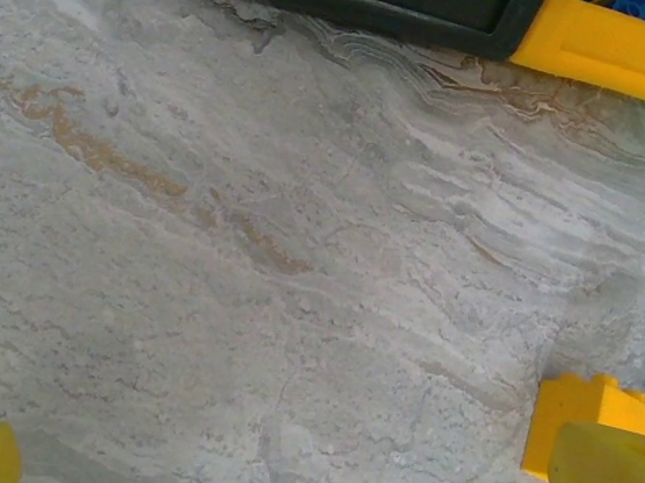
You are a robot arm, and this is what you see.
Robot, is the smooth yellow lego cube seen at (566, 397) under 300 mm from your finger tips? Write 1 for yes and 0 for no.
=> 1
distance left right from fingers to the yellow-orange bin seen at (576, 40), in millimeters? Roughly is fine.
=> right 120 mm
how far in front of the tool tip is the yellow-orange bin seen at (576, 40), along the approach
Answer in millimeters. Roughly is fine.
=> about 165 mm
